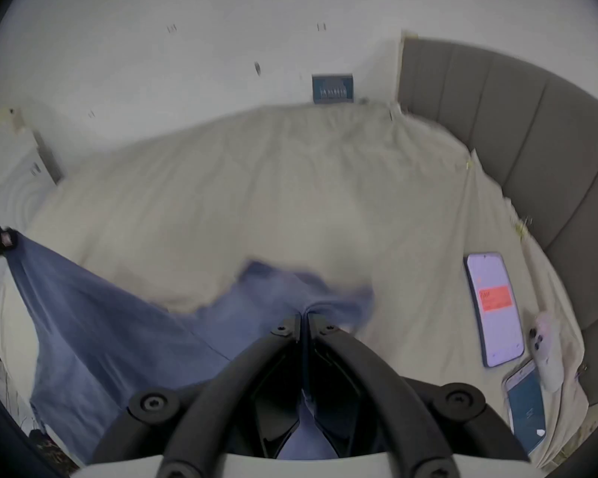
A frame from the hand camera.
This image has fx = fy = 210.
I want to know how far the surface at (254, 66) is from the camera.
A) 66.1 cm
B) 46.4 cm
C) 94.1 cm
A)

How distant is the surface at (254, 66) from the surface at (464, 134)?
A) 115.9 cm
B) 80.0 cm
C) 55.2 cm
B)

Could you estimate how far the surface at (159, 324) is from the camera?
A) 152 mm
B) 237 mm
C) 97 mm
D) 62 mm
B)

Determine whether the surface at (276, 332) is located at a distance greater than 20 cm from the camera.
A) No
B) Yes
A)

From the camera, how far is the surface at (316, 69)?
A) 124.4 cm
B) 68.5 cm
B)

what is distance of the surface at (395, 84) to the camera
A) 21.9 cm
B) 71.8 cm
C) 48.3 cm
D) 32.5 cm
B)

